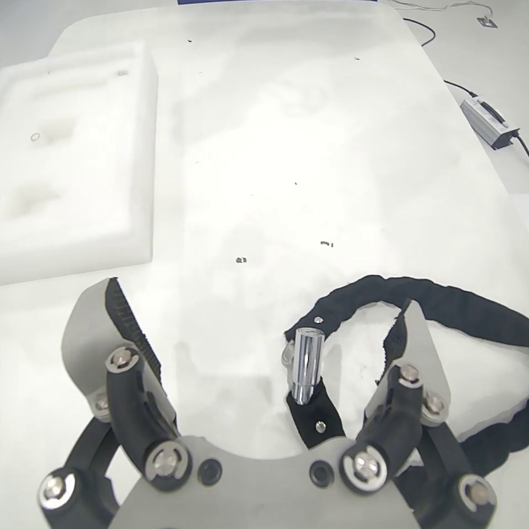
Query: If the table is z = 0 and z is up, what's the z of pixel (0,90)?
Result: 4.0 centimetres
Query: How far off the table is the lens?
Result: 21.0 centimetres
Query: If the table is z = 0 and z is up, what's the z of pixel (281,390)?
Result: 0.0 centimetres
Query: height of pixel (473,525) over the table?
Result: 13.8 centimetres
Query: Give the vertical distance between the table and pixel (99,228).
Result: 4.1 centimetres
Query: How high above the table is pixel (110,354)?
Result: 12.8 centimetres
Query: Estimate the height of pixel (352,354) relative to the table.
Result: 0.0 centimetres
